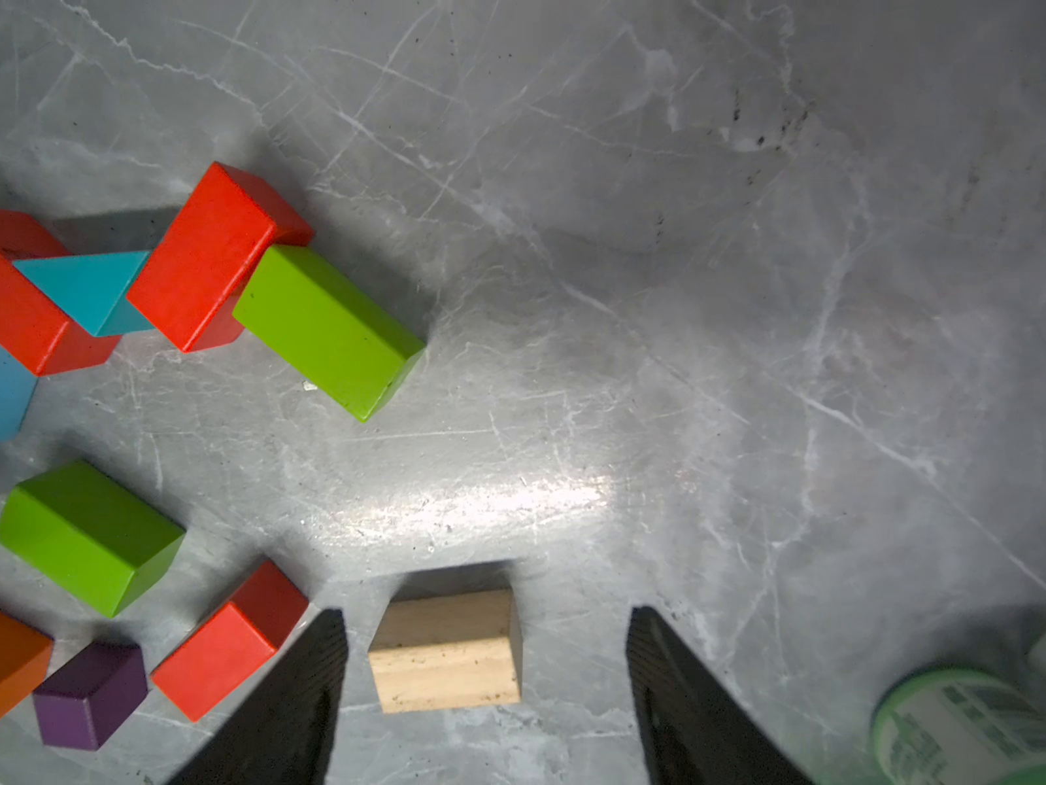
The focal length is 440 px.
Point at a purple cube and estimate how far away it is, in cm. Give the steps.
Position in the image: (85, 698)
Edge pixels: (63, 665), (119, 725)
Apparent size = sqrt((119 - 63)^2 + (725 - 665)^2) = 82 px
Physical size ≈ 3.9 cm
Distance = focal length * physical size / apparent size = 440 * 3.9 / 82 = 20.9 cm
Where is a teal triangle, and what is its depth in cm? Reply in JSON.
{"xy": [85, 284], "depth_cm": 16.2}
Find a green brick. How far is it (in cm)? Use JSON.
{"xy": [77, 527], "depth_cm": 18.5}
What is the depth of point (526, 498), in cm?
19.2
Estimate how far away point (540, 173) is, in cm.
16.5
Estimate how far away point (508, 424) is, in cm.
18.6
